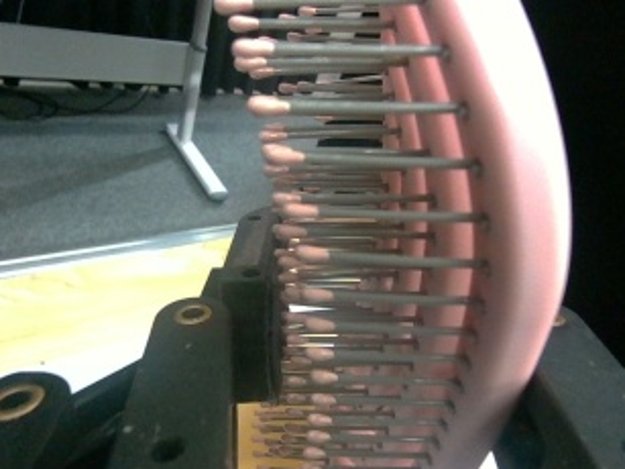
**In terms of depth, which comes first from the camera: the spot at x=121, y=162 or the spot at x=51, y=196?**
The spot at x=51, y=196.

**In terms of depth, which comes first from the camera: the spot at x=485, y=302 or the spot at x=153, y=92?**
The spot at x=485, y=302.

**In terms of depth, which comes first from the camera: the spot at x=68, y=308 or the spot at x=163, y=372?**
The spot at x=163, y=372.

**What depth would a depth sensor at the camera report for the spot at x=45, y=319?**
12.0 in.

